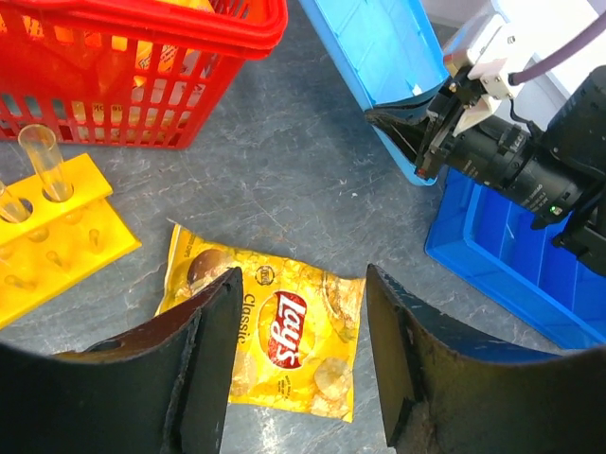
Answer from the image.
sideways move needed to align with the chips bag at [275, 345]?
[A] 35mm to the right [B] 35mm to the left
B
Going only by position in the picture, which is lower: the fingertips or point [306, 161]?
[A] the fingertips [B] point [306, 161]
A
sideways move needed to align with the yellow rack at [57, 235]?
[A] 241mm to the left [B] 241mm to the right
A
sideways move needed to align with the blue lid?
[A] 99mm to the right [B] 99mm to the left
A
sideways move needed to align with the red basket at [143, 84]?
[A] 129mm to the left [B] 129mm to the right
A
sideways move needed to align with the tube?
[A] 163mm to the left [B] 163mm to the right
A
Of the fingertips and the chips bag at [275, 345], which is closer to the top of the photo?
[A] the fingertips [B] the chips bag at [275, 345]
A
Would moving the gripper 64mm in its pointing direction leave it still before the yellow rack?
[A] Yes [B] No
A
